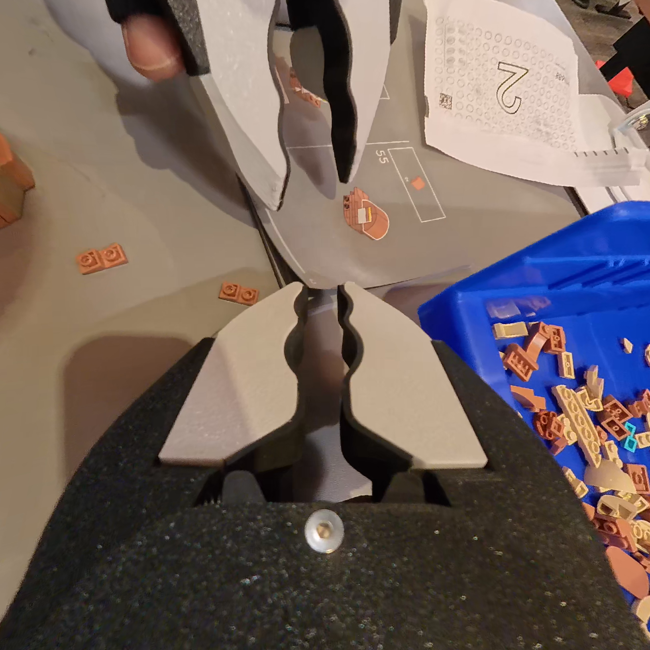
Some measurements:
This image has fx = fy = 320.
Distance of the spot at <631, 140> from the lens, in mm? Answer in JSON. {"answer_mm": 319}
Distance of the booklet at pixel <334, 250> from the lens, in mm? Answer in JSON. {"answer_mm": 171}
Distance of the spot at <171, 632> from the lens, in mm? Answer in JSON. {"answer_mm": 42}
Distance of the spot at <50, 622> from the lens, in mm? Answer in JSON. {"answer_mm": 42}
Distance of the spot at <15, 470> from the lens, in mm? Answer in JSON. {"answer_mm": 109}
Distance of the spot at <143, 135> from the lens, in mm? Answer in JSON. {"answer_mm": 153}
